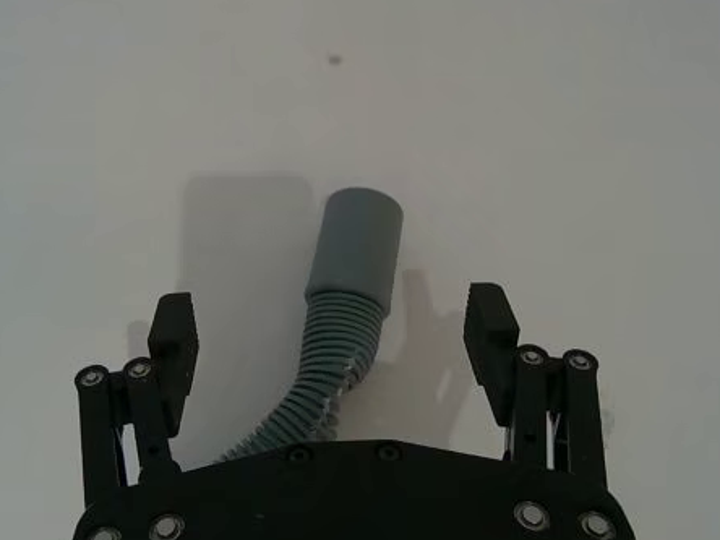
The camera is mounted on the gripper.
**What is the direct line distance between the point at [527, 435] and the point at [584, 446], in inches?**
Close to 0.4 inches.

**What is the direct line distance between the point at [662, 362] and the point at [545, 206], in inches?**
Close to 2.7 inches.

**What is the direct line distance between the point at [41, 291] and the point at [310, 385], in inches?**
Close to 4.3 inches.

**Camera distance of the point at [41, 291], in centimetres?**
About 22.1 centimetres.

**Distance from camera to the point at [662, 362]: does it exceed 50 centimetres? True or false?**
false

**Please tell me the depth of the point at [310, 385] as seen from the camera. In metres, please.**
That's 0.185 metres.

